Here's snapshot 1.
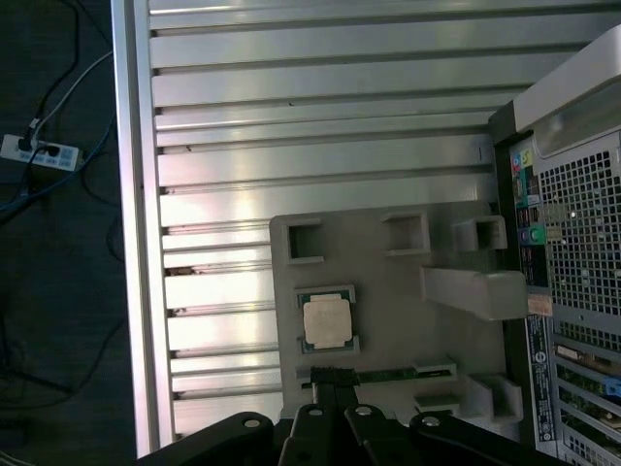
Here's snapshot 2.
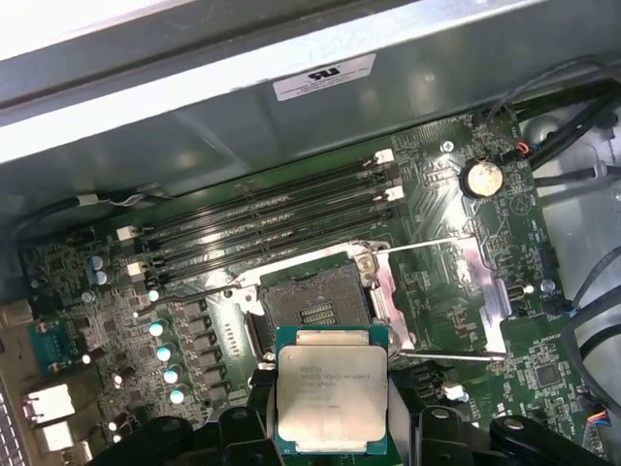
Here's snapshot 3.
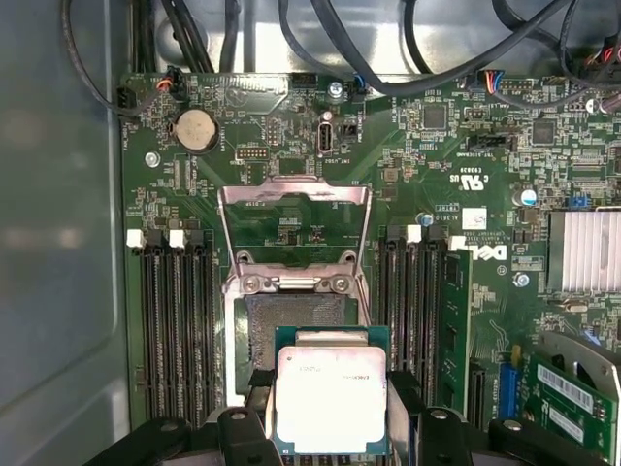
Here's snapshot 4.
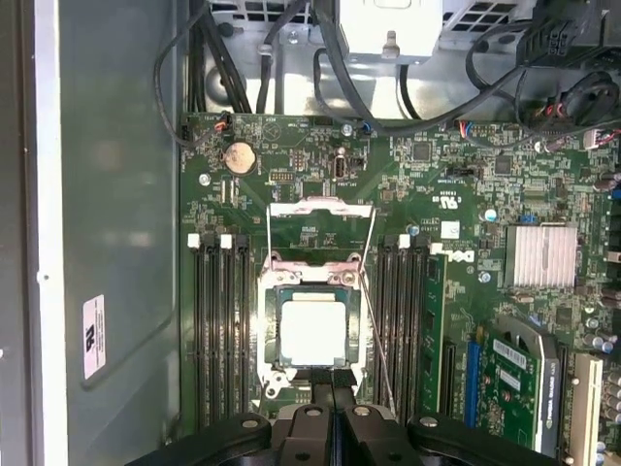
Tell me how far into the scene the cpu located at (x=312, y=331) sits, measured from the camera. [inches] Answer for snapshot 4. 10.3 inches
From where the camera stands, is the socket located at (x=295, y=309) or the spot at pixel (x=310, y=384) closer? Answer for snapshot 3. The spot at pixel (x=310, y=384)
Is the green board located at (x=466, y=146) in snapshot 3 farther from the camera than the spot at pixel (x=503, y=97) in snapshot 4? No
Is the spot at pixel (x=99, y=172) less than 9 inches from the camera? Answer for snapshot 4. Yes
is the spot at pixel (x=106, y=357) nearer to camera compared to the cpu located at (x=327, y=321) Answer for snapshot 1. No
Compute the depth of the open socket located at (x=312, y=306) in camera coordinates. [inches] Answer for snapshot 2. 8.8 inches
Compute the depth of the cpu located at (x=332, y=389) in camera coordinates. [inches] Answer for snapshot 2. 5.6 inches
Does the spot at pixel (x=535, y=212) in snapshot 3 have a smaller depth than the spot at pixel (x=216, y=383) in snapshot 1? Yes
